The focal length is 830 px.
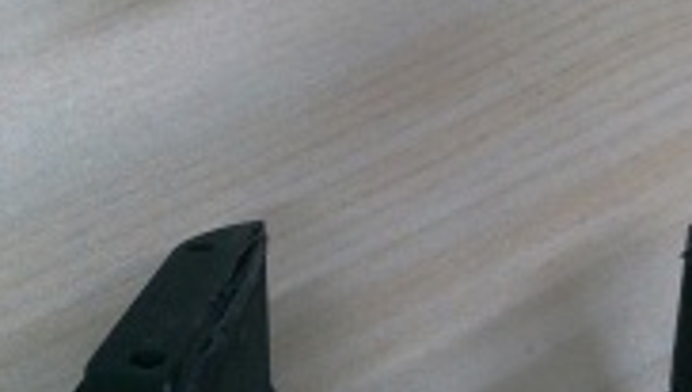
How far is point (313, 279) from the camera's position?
0.367ft

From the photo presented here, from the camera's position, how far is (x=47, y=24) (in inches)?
4.68

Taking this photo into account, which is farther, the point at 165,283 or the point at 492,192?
the point at 492,192

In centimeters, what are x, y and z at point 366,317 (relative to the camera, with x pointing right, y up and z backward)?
(0.3, -1.7, -11.1)

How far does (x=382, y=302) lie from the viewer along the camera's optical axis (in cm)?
11.2

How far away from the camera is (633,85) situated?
0.124 metres

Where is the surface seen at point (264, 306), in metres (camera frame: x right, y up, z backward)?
(-0.009, -0.012, -0.088)

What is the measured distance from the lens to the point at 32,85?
11.6cm

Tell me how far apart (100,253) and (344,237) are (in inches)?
1.27

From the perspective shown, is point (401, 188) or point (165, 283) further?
point (401, 188)

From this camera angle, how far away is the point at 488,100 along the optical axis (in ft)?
0.398

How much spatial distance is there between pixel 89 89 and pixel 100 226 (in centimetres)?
2.0

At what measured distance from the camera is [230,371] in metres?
0.077

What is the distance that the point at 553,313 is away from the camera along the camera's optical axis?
11.3cm

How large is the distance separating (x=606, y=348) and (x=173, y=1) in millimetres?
79

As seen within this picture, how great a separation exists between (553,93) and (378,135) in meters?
0.027

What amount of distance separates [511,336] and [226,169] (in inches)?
1.79

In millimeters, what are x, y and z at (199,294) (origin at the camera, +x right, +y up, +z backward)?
(-13, -9, -78)

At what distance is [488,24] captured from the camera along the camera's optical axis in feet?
0.409
